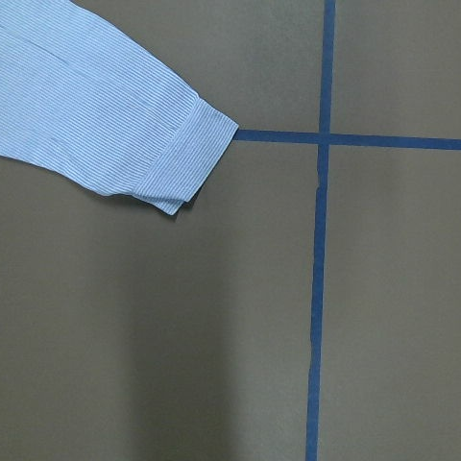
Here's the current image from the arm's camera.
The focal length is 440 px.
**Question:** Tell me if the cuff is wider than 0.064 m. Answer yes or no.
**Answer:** no

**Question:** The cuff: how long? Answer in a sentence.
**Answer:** The estimated length of the cuff is 0.101 m.

